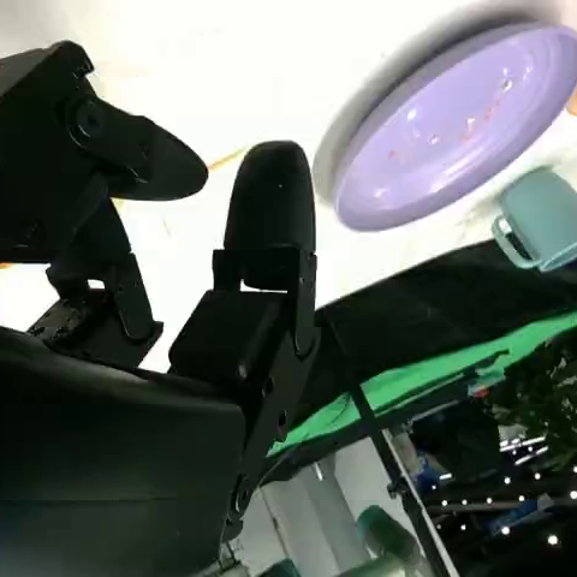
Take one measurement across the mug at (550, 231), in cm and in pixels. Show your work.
Physical span ≈ 11.5 cm
Endpoints: (511, 183), (573, 259)
Span in pixels = √((573 − 511)² + (259 − 183)²) = 98 px
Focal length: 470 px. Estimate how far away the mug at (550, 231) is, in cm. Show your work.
Depth = focal length × physical span ÷ span in pixels = 470 × 11.5 ÷ 98 = 55.2 cm
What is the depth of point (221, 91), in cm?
24.9
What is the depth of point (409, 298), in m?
0.947
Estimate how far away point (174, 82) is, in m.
0.231
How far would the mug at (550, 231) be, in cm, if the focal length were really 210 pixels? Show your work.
Depth = focal length × physical span ÷ span in pixels = 210 × 11.5 ÷ 98 = 24.6 cm
